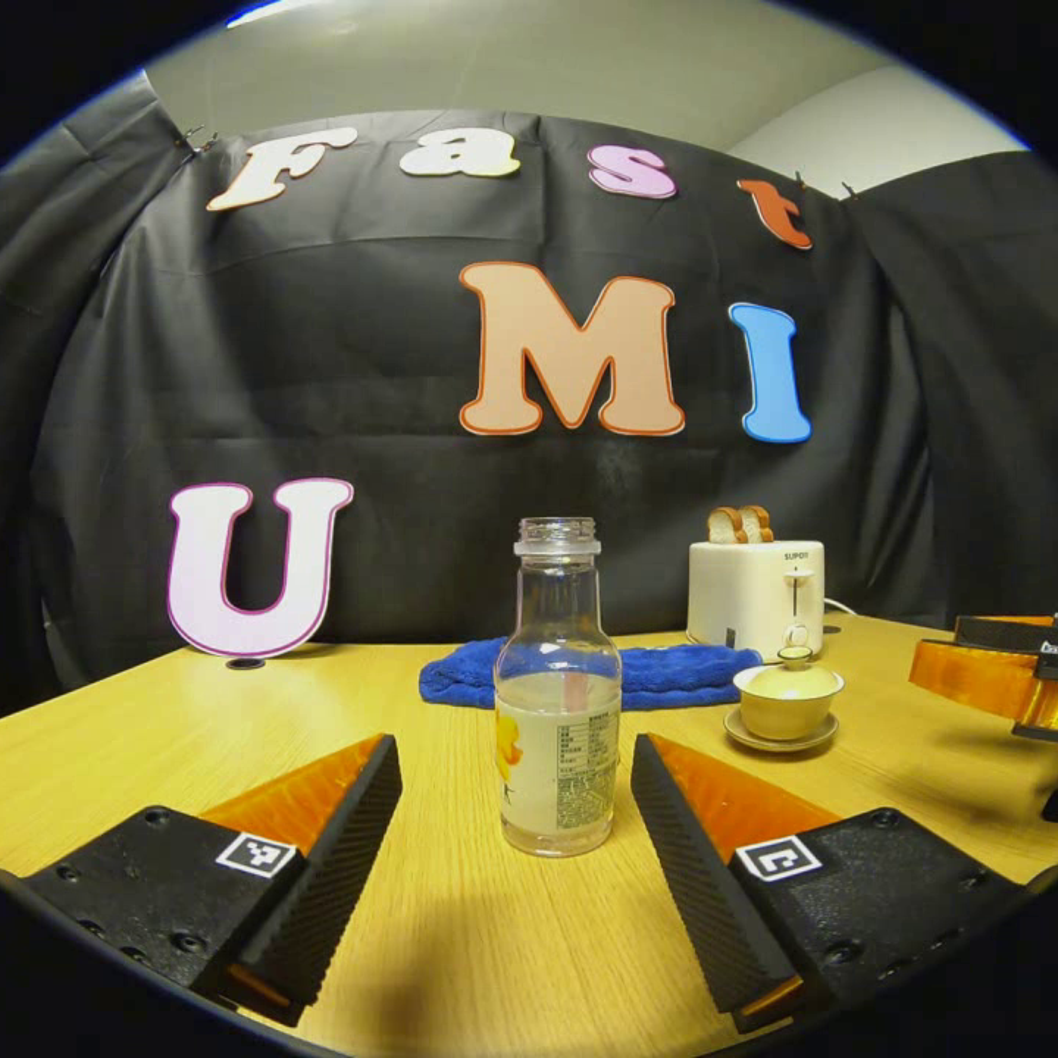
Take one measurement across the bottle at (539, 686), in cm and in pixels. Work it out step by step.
Physical size ~ 5.4 cm
Edge pixels: (494, 686), (620, 686)
Size in pixels = 620 - 494 = 126 px
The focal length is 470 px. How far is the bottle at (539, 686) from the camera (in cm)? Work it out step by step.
Distance from the camera = focal length * physical size / size in pixels = 470 * 5.4 / 126 = 20.1 cm
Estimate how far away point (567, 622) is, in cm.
19.4
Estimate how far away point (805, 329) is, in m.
0.704
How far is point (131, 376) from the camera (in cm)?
56.6
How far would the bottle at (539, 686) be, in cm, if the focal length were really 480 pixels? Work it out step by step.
Distance from the camera = focal length * physical size / size in pixels = 480 * 5.4 / 126 = 20.6 cm
